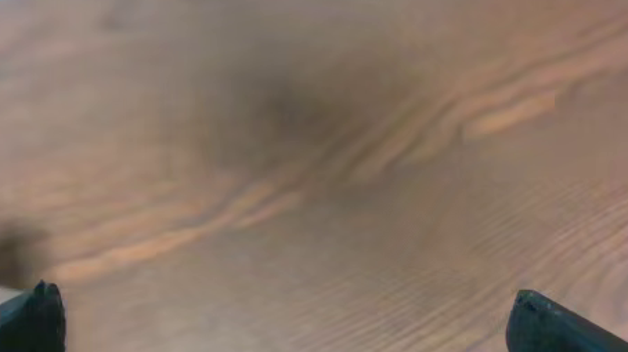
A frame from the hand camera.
### Where along the depth axis is the spot at (574, 268), counting from the camera, in centimeters?
about 37.7 centimetres

### how far away is the spot at (538, 163) from the spot at (570, 305)
Give it in centimeters.
about 12.1 centimetres

### What depth does the camera see the spot at (112, 301) at, in centimeters?
about 35.4 centimetres

### Report the depth value at the spot at (538, 163). Give it in centimeters.
about 41.0 centimetres

### Tell me the distance from the viewpoint to the spot at (466, 164). Give it in centimeters.
about 40.7 centimetres

